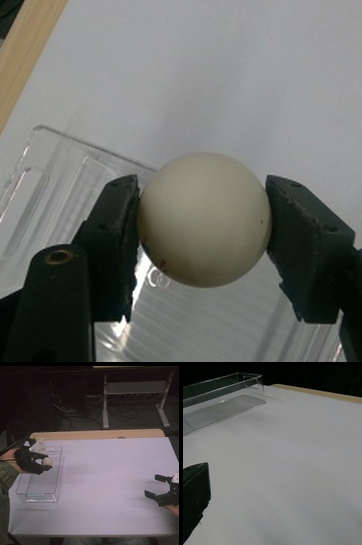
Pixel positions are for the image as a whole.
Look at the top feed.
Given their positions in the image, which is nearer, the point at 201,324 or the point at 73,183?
the point at 201,324

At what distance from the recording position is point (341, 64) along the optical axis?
284 millimetres

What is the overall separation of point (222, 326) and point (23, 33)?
0.441m

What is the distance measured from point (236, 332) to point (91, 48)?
0.335 meters

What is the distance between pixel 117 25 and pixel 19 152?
18.8 centimetres

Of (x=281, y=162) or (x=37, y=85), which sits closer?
(x=281, y=162)

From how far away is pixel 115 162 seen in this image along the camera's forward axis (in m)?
0.333

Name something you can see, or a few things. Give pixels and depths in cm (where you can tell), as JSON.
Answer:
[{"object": "tray", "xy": [46, 187], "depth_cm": 35.5}, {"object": "ball", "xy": [204, 221]}]

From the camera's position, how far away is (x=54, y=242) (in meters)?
0.335

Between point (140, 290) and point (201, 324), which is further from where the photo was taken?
point (140, 290)

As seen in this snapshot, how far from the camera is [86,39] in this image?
38.4 cm

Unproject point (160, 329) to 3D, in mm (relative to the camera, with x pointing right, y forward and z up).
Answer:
(-18, 282, -129)

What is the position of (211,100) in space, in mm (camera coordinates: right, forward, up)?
(29, 315, 77)

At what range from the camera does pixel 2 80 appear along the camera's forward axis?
43.6cm

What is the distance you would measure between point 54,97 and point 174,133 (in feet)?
0.534

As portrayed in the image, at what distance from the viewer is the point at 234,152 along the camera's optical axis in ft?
0.975

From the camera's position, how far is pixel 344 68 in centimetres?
28.3

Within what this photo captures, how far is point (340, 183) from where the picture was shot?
0.265 meters
